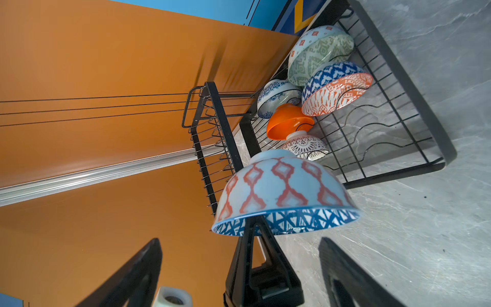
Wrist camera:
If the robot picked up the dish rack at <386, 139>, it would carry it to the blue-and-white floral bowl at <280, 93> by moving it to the left in the frame.
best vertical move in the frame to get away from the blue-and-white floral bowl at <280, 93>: down
